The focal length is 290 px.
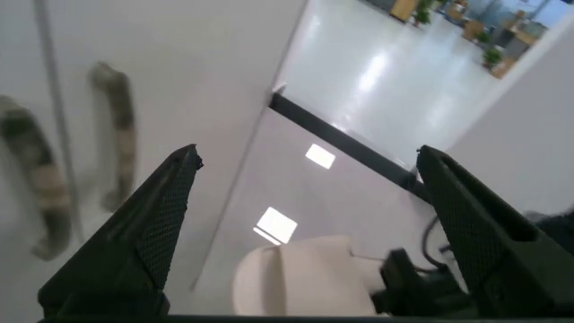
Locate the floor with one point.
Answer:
[360,107]

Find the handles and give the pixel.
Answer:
[117,135]

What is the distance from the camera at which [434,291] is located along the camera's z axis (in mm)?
282
